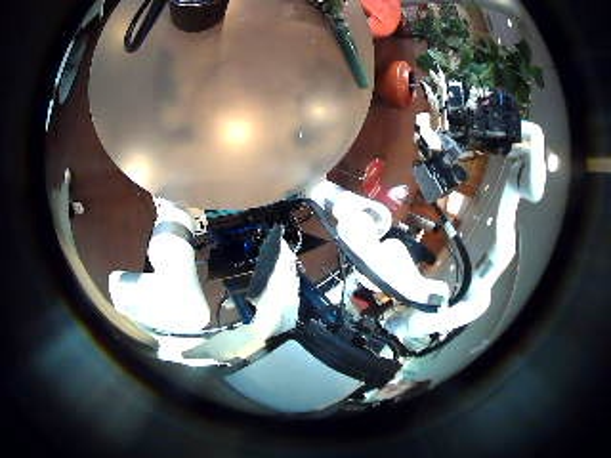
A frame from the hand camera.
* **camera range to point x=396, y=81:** 1.44 metres.
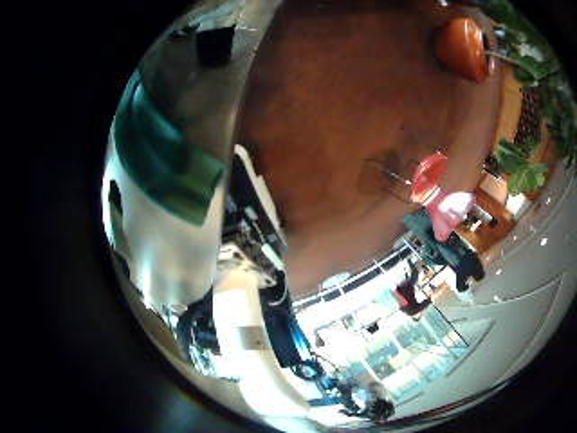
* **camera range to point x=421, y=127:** 1.20 metres.
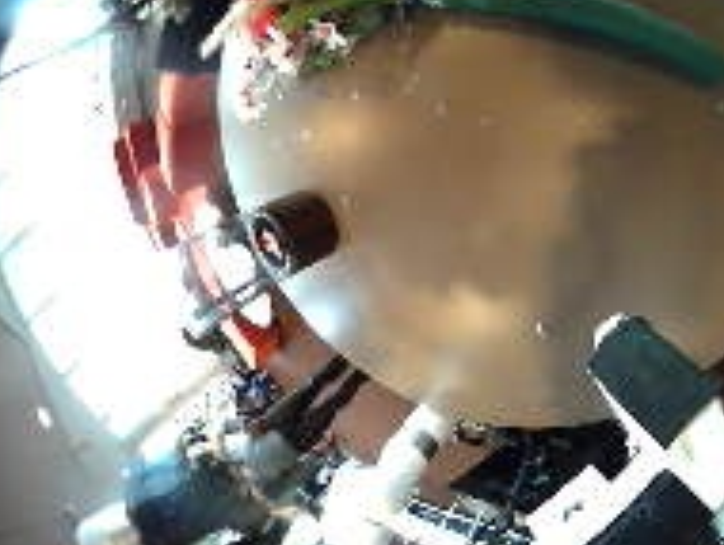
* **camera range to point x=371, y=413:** 2.79 metres.
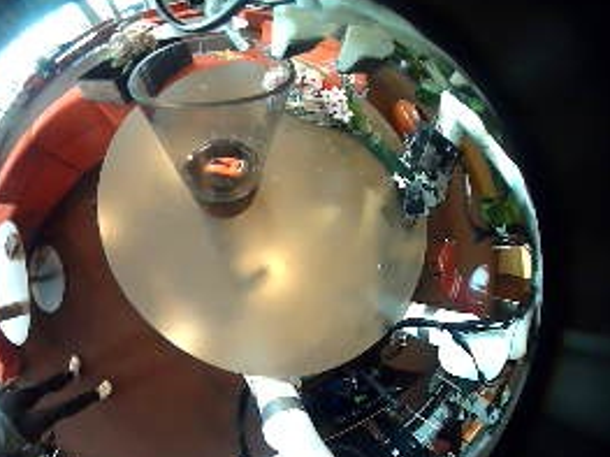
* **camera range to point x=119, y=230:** 0.21 metres.
